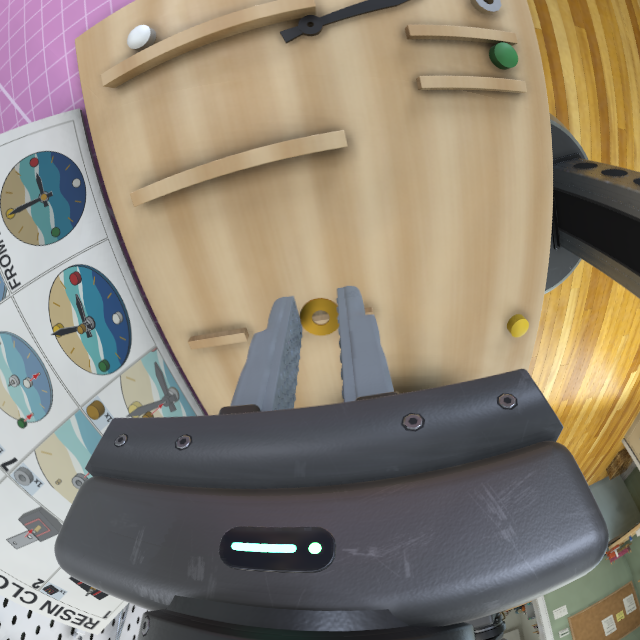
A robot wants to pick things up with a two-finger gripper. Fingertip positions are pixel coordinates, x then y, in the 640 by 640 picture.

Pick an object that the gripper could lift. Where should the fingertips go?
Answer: [[499, 340], [532, 307]]

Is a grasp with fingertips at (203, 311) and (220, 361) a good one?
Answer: Yes

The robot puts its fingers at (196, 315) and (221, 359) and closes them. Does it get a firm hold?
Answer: Yes

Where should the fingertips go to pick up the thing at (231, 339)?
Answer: [[210, 320], [224, 352]]

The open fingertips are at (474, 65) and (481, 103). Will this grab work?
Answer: Yes

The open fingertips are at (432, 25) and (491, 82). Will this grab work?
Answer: No

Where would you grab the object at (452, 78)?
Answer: [[468, 62], [476, 106]]

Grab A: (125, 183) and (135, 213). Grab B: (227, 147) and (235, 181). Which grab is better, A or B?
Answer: B

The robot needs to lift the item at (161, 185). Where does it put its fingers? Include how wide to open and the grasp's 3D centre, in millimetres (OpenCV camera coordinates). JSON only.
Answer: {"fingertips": [[225, 140], [237, 189]], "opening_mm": 33, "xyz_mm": [-54, -95, 168]}

